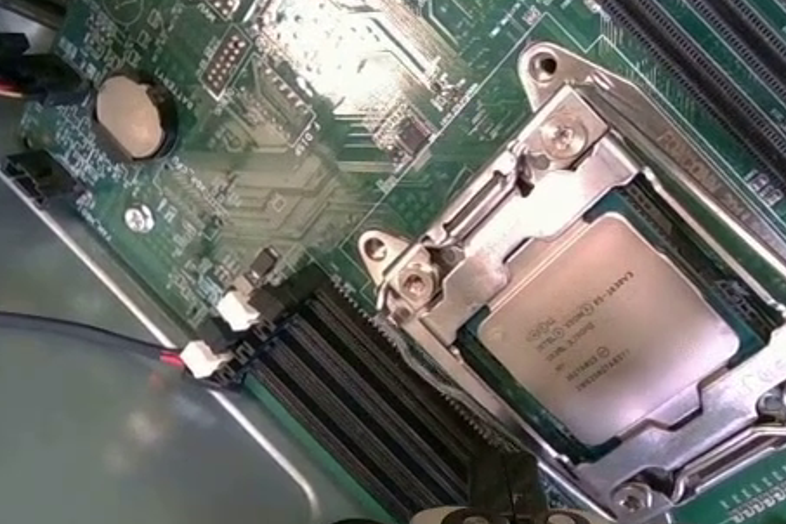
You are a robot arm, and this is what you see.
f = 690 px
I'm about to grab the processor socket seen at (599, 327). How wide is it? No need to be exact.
To grasp the processor socket seen at (599, 327), the gripper must open about 0.04m.
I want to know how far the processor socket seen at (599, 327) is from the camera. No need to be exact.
The processor socket seen at (599, 327) sits 0.14m from the camera.
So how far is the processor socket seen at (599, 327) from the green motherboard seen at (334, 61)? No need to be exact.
The estimated distance from the green motherboard seen at (334, 61) to the processor socket seen at (599, 327) is 0.08m.
